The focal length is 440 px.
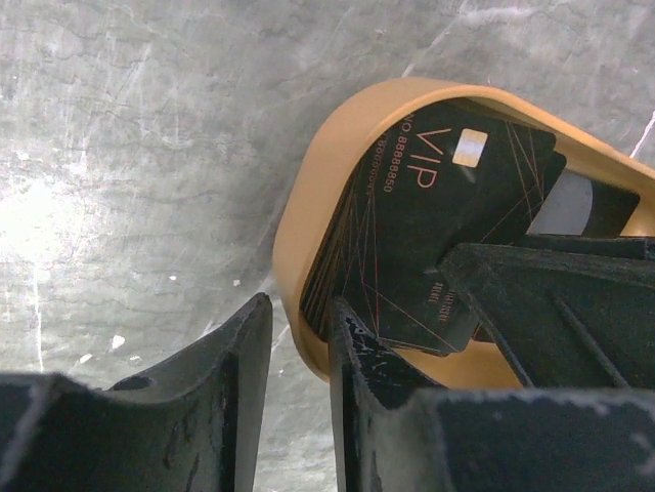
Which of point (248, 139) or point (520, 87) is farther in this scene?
point (520, 87)

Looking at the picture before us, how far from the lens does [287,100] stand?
0.143 metres

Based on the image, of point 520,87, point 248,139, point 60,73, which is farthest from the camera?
point 520,87

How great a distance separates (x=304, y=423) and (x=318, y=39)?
165 mm

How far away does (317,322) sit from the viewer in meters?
0.146

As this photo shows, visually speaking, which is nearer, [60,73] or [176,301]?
[60,73]

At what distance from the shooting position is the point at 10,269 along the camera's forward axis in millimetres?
139

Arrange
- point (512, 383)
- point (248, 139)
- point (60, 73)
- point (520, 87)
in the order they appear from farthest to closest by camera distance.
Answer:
point (512, 383)
point (520, 87)
point (248, 139)
point (60, 73)

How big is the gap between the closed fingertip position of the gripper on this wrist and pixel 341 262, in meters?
0.019

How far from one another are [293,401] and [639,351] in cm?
13.8

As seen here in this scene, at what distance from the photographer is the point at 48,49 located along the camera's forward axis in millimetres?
118

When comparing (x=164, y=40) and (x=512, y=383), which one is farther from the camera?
(x=512, y=383)

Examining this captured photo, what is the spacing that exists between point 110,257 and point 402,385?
115 millimetres

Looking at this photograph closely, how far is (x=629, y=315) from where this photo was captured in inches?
4.38

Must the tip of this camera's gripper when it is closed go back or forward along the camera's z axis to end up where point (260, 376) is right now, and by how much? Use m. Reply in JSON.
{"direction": "back", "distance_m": 0.030}

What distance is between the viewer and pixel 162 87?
131 millimetres

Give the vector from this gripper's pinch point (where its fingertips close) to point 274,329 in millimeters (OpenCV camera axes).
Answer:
(-12, 16, 32)

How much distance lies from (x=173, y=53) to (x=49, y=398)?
11.9cm

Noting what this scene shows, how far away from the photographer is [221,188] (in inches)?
5.88

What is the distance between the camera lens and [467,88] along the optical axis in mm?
117

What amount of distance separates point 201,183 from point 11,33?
6.4 centimetres

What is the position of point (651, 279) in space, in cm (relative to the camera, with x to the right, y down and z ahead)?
(7.9, 0.8, 10.8)

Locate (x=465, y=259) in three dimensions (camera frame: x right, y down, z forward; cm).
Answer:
(4.5, 0.5, 14.5)

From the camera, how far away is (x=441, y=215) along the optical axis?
0.492 feet

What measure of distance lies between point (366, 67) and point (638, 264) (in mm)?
99

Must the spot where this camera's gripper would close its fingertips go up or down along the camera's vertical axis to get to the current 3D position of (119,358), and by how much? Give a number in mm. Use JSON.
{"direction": "down", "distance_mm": 24}

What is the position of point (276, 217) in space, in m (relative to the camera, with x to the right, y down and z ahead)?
(-0.018, -0.010, 0.160)
